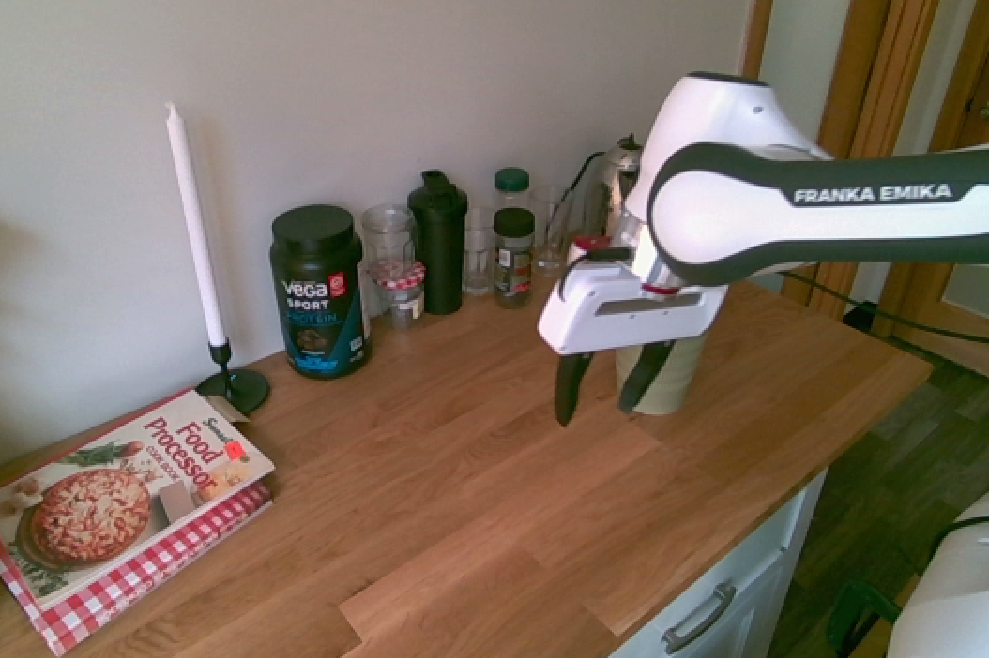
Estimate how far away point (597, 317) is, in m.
0.66
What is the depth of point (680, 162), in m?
0.52
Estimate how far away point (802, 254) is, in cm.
46.3
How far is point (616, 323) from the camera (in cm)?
67.2
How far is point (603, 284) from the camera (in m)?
0.64
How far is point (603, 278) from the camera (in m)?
0.64
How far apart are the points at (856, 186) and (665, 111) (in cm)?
21.0
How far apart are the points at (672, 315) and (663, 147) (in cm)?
17.5
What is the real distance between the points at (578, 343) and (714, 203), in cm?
20.9
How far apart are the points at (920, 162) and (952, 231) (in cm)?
4.2
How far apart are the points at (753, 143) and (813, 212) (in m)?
0.14
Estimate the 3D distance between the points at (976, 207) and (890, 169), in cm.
4.7
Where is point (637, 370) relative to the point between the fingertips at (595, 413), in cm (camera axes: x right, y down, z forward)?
4.3, -4.3, 0.3
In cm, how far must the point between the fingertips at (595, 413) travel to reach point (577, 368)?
9.3
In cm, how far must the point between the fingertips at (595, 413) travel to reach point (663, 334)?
11.0
